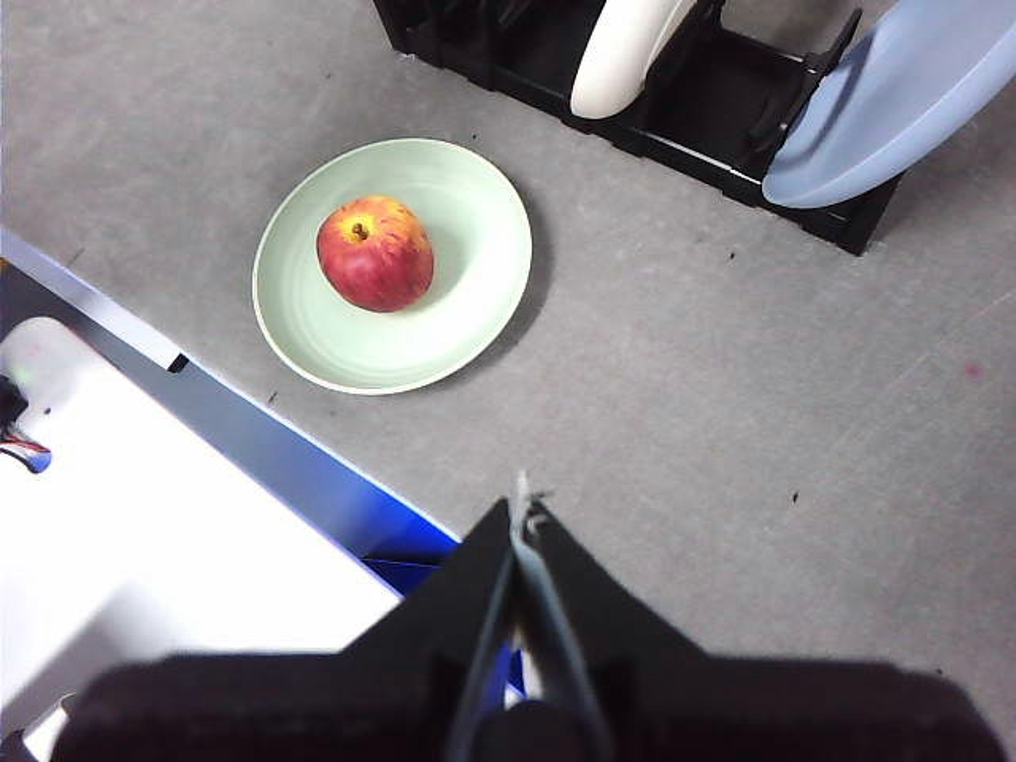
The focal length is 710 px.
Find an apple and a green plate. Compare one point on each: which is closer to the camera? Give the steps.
Apple: pixel (375, 254), depth ≈ 44.6 cm
Green plate: pixel (346, 348), depth ≈ 49.7 cm
Comparison: 44.6 < 49.7
Closer: apple
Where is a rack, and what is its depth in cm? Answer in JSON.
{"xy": [718, 107], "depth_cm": 52.0}
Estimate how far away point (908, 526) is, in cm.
40.7
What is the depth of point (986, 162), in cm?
47.6
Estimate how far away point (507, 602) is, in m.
0.108
